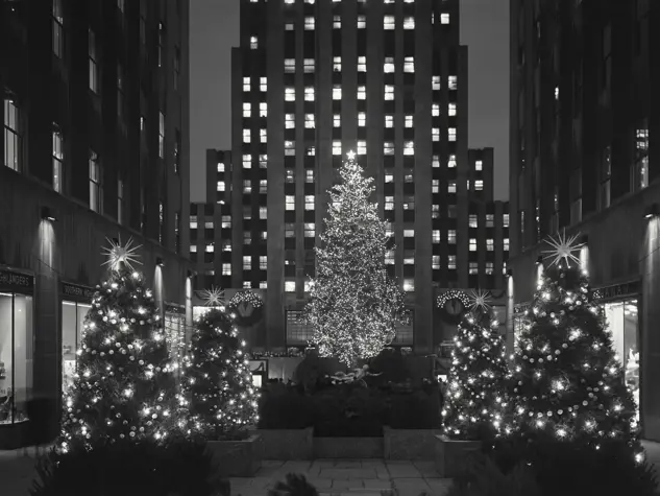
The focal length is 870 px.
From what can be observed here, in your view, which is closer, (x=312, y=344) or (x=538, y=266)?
(x=538, y=266)

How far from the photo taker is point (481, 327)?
1747 cm

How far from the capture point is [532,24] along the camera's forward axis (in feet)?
139

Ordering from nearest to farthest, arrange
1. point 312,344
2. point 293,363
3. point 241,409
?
point 241,409
point 293,363
point 312,344

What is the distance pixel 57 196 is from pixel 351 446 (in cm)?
1119

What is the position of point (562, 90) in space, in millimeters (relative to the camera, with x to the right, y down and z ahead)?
(9157, -6200, 34381)

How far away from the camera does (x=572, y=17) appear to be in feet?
110

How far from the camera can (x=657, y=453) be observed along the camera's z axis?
19692 millimetres

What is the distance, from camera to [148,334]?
13819 mm

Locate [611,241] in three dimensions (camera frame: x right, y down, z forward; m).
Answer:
(8.79, -0.19, 27.27)

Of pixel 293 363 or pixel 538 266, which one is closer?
pixel 538 266

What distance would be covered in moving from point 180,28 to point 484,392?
36.3m

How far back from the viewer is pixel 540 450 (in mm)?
8337

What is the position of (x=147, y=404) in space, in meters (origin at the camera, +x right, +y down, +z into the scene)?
(-2.78, 2.38, 13.28)

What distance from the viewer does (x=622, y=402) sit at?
12.5 metres

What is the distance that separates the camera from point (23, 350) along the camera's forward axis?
71.7 feet

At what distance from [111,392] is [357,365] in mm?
33473

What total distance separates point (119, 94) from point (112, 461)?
26858 millimetres

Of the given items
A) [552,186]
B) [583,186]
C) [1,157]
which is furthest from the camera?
[552,186]

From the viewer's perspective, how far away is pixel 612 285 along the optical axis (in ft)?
87.2

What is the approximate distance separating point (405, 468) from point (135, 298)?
692 centimetres

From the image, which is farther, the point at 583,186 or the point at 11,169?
the point at 583,186

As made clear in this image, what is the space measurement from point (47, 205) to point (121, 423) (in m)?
12.0
